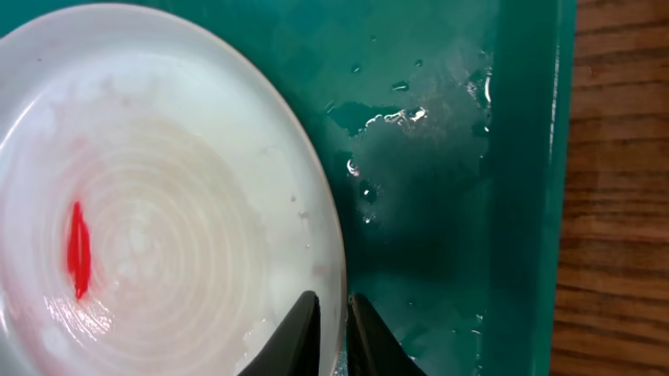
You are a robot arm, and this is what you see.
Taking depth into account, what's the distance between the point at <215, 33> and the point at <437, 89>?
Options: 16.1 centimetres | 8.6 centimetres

8.6 centimetres

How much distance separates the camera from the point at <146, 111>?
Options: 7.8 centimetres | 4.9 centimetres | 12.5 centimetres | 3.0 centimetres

12.5 centimetres

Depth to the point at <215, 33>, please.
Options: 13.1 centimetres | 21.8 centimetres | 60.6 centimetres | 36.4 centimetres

13.1 centimetres

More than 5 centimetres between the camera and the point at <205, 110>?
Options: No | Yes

Yes

